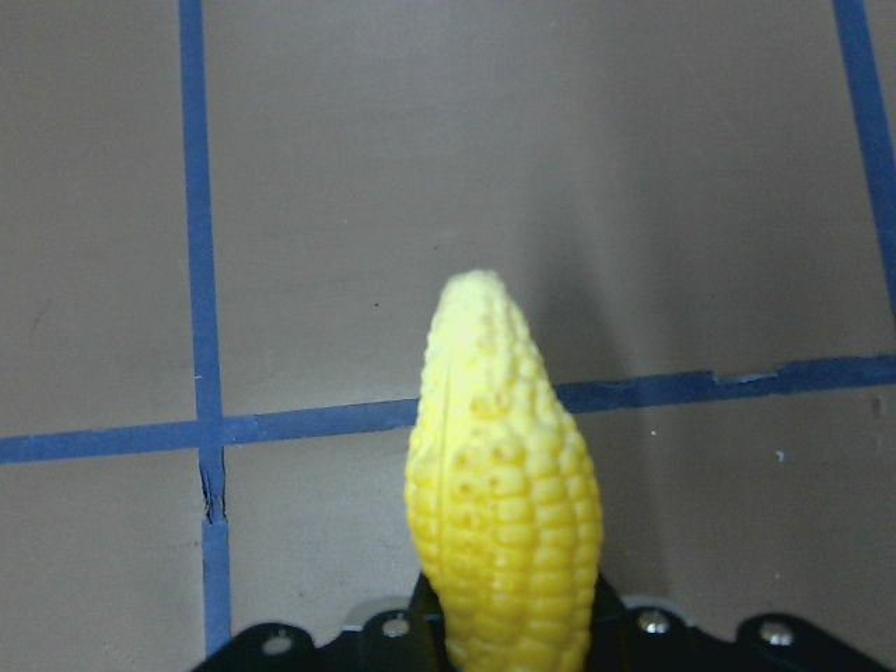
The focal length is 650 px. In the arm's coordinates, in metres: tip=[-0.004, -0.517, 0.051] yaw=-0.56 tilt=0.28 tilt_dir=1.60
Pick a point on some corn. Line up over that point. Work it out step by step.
Corn: at (506, 518)
Where the gripper would land: (502, 570)
Gap right in the image ~ 0.004 m
Gap up in the image ~ 0.018 m
Image right, in the arm's axes = (cos(yaw), sin(yaw)) = (cos(-0.56), sin(-0.56)) = (0.847, -0.531)
Image up, in the arm's axes = (-sin(yaw), cos(yaw)) = (0.531, 0.847)
Move = gap right * image right + gap up * image up = 0.004 * (0.847, -0.531) + 0.018 * (0.531, 0.847) = (0.013, 0.013) m
New position = tip + move = (-0.004, -0.517) + (0.013, 0.013) = (0.009, -0.504) m
Distance to move = sqrt(0.013**2 + 0.013**2) = 0.018 m
Lined up already (within 0.02 m)? 0.018 < 0.02, so yes
